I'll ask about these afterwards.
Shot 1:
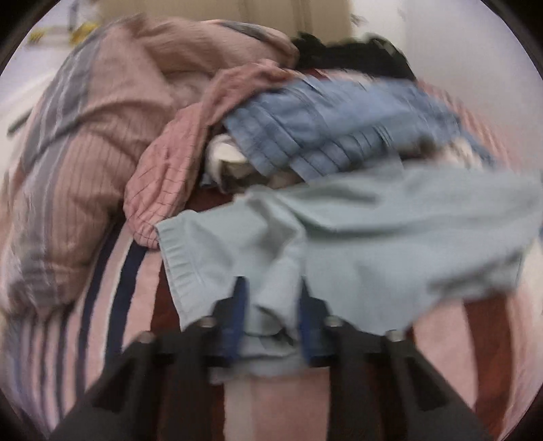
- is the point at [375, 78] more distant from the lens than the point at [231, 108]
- yes
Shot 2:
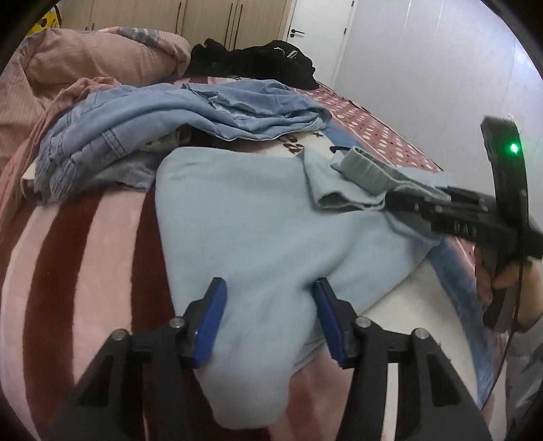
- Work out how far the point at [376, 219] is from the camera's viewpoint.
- 0.184 metres
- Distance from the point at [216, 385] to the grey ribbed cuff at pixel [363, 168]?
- 0.225 metres
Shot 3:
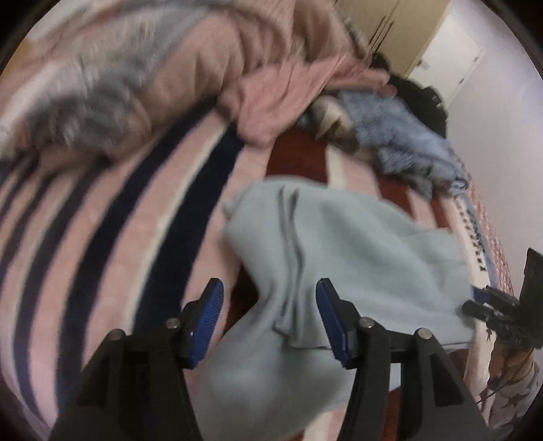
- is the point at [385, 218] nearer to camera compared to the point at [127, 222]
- no
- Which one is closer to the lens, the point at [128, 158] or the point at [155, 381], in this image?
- the point at [155, 381]
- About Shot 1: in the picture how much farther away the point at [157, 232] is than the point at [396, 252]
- 0.053 metres
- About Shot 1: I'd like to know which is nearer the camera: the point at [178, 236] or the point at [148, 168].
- the point at [178, 236]
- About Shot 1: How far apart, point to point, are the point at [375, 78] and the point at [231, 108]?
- 0.733 metres
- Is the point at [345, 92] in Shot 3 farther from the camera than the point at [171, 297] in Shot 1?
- yes
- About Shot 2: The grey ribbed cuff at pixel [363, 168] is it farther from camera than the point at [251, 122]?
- no
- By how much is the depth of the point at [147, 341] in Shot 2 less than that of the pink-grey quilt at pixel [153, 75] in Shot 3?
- 0.067 metres
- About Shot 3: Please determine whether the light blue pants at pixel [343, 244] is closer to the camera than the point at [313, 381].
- no
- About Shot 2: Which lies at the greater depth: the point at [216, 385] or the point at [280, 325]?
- the point at [280, 325]
